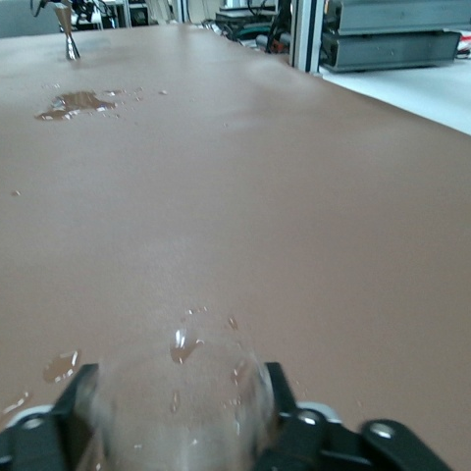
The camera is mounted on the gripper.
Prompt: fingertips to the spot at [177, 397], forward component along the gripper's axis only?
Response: ~0.3 in

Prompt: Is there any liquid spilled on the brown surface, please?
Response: Yes, there is.

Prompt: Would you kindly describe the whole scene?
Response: A wide brown surface stretches away from the camera, with puddles and drops of clear liquid scattered on it. Black gripper parts and a transparent, rounded object are at the bottom of the view. In the background there are metal posts, cables and stacked grey items beside a white surface.

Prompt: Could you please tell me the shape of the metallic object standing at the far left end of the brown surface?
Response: An hourglass-like shape, narrow in the middle.

